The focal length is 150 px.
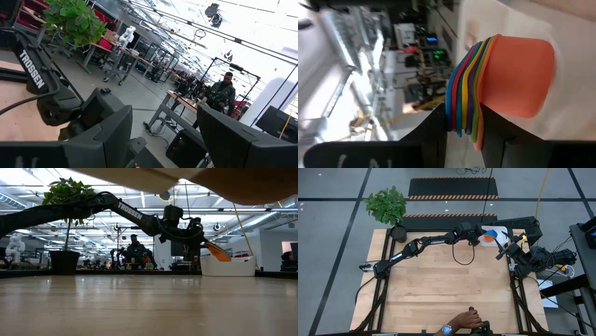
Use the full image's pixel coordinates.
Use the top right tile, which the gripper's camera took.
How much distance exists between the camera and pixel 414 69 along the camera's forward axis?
508.1 cm

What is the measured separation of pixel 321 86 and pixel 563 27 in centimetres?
426.6

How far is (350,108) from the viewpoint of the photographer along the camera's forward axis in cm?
406.7

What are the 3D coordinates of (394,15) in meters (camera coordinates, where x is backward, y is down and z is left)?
(-5.262, -2.439, 1.881)

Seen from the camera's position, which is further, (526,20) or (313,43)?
(313,43)

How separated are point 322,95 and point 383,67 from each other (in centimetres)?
203.9

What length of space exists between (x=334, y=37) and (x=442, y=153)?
190.44 inches

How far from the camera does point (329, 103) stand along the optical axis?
3281 millimetres

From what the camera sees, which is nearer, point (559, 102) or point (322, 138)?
point (559, 102)

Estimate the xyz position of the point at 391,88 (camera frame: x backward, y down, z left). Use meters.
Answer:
(-4.950, 0.103, 1.852)

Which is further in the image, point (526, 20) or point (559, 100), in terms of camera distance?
point (526, 20)

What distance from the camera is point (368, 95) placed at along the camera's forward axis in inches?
187.44

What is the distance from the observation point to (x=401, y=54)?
16.821ft

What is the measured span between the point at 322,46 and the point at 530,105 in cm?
461.1

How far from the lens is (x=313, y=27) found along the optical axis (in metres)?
3.249

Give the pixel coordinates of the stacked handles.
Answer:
(462, 116)

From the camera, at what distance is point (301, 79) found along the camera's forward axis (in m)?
2.833

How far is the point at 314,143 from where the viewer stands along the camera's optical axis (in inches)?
96.59
